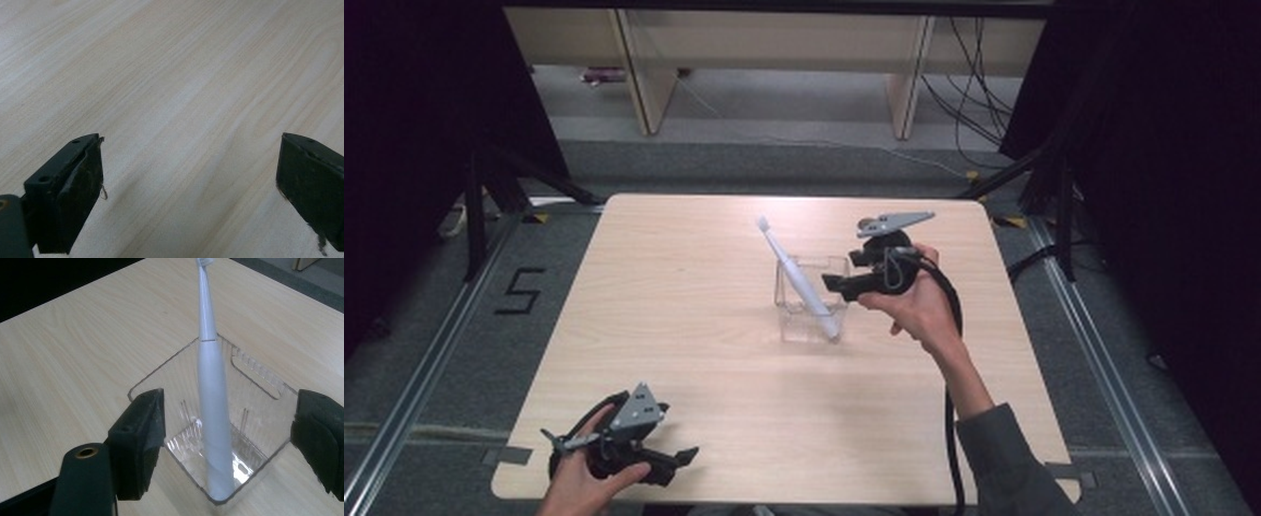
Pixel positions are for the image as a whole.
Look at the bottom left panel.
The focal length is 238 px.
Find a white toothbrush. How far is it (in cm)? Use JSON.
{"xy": [212, 389], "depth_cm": 19.0}
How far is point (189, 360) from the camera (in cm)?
20.9
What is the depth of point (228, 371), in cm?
21.8
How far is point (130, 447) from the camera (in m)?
0.067
